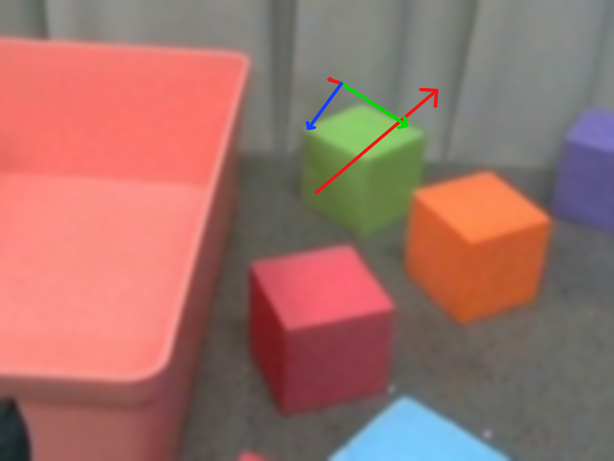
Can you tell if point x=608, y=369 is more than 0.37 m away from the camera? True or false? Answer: true
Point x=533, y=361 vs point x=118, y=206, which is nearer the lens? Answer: point x=533, y=361
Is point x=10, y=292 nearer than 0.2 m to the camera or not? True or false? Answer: false
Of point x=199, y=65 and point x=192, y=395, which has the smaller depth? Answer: point x=192, y=395
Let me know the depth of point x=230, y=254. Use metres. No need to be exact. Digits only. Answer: 0.63
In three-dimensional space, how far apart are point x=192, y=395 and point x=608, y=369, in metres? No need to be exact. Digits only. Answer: 0.24
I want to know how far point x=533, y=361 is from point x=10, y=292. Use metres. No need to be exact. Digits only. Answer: 0.31
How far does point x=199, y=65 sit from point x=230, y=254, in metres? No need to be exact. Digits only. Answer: 0.13
